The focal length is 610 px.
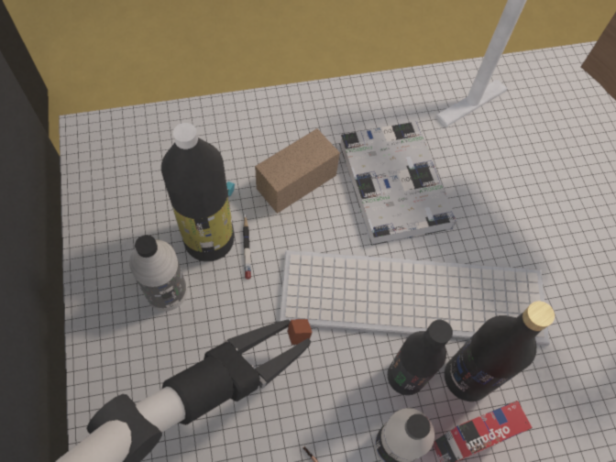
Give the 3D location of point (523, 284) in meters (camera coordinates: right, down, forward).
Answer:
(0.359, 0.089, 1.032)

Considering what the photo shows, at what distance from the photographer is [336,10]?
8.213 feet

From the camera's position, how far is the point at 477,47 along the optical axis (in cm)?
244.2

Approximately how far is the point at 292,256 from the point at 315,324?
12.4 cm

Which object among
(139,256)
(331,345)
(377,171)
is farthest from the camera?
(377,171)

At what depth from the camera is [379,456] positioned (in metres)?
0.904

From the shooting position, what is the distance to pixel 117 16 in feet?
8.015

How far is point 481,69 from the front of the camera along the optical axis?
112.2 cm

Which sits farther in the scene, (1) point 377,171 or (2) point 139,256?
(1) point 377,171

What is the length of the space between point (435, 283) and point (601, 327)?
278mm

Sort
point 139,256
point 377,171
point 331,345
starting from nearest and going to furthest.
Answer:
point 139,256 → point 331,345 → point 377,171

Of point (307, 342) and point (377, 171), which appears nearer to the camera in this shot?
point (307, 342)

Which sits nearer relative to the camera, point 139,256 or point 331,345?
point 139,256

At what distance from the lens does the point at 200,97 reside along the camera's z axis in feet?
3.944

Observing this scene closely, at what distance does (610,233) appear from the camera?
110.3cm

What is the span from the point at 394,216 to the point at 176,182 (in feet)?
1.326

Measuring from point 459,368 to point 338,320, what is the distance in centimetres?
20.2

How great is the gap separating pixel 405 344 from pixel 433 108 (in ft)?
1.809

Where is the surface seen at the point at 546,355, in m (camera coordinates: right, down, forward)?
(0.383, 0.199, 0.996)

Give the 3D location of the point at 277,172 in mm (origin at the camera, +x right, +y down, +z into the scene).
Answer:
(-52, -99, 1041)

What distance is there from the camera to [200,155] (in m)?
0.813

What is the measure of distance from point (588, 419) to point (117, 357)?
2.416ft

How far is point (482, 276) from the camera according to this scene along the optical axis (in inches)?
40.77
